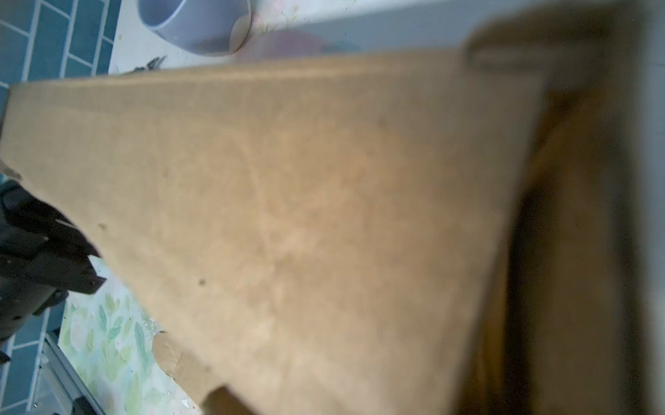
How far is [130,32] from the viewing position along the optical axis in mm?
435

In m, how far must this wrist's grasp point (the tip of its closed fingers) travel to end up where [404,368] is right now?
0.042

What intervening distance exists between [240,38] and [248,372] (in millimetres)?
338

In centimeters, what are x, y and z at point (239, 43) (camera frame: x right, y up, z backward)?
(-12.1, 19.8, -28.5)

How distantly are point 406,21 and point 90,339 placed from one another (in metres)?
0.658

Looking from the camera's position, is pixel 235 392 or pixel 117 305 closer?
pixel 235 392

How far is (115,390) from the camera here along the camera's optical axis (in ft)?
1.214

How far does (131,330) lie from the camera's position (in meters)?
0.361

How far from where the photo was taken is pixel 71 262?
166 millimetres

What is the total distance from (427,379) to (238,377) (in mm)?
53

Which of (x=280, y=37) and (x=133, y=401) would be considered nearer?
(x=280, y=37)

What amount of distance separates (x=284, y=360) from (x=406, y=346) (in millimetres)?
34

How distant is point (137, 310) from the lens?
0.358 metres

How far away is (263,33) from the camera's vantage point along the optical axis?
0.279m

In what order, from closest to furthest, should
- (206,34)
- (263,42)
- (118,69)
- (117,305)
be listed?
(206,34) → (263,42) → (117,305) → (118,69)

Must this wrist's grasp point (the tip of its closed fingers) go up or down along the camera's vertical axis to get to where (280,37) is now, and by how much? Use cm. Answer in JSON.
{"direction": "up", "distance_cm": 24.2}

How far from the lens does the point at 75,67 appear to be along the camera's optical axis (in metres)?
0.475

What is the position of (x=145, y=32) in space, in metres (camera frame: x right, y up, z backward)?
(-0.336, 0.304, -0.410)

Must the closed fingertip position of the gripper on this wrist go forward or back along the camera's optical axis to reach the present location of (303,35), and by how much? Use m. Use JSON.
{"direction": "forward", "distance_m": 0.157}

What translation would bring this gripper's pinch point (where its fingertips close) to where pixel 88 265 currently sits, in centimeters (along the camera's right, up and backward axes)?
(-19.2, 1.6, -8.6)

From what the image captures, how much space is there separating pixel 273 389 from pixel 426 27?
0.820 feet

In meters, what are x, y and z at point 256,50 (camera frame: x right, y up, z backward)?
(-0.099, 0.188, -0.282)

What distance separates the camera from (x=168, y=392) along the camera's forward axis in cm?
30.9

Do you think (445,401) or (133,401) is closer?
(445,401)

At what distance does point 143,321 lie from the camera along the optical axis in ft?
1.144

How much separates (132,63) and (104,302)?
1.310ft

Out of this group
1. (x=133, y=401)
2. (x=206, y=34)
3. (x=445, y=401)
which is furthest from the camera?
(x=133, y=401)
